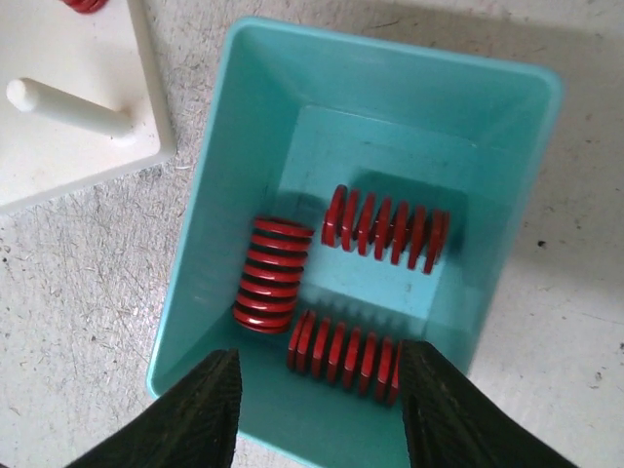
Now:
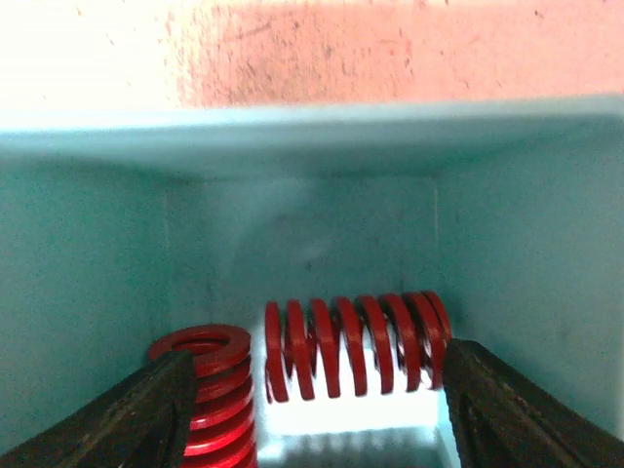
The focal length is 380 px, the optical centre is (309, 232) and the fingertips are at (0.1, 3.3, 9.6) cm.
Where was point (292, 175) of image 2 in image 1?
[382, 114]
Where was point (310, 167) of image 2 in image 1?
[394, 108]
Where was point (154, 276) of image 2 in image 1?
[278, 160]
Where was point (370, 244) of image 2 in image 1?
[420, 176]
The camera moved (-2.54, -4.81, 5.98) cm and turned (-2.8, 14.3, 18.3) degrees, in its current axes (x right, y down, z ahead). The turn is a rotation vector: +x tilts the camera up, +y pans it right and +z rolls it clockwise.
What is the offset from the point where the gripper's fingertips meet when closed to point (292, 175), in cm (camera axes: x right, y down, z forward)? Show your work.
Match in image 1: (382, 114)
Lens distortion: small
Corrected for the turn = (382, 114) rotated by (2.8, -14.3, -18.3) degrees = (244, 92)
Parallax in y = 92 - 175 = -83 px
Pixels from centre = 92 - 232 = -140 px
Depth = (focal length * move down - pixels from centre * move ahead) / parallax = (380 * (-4.81) - (-140) * 5.98) / (-83) = (-1827.8 - (-837.2)) / (-83) = -990.6 / (-83) = 11.9 cm
Right of the camera = (x - centre x) * depth / focal length = (292 - 309) * 11.9 / 380 = -0.5 cm
Down from the camera = (y - centre y) * depth / focal length = (175 - 232) * 11.9 / 380 = -1.8 cm
Offset = (right, down, depth) - fingertips = (-0.5, -1.8, 11.9) - (0.1, 3.3, 9.6) = (-0.6, -5.1, 2.3) cm
Between the fingers? no
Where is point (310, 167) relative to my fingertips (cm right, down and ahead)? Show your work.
Match in image 1: (394, 108)
Lens distortion: small
Corrected for the turn = (394, 108) rotated by (2.8, -14.3, -18.3) degrees = (254, 83)
Parallax in y = 83 - 167 = -84 px
Pixels from centre = 83 - 232 = -149 px
Depth = (focal length * move down - pixels from centre * move ahead) / parallax = (380 * (-4.81) - (-149) * 5.98) / (-84) = (-1827.8 - (-891.02)) / (-84) = -936.78 / (-84) = 11.2 cm
Right of the camera = (x - centre x) * depth / focal length = (310 - 309) * 11.2 / 380 = 0.0 cm
Down from the camera = (y - centre y) * depth / focal length = (167 - 232) * 11.2 / 380 = -1.9 cm
Offset = (right, down, depth) - fingertips = (0.0, -1.9, 11.2) - (0.1, 3.3, 9.6) = (-0.1, -5.2, 1.6) cm
Between the fingers? no
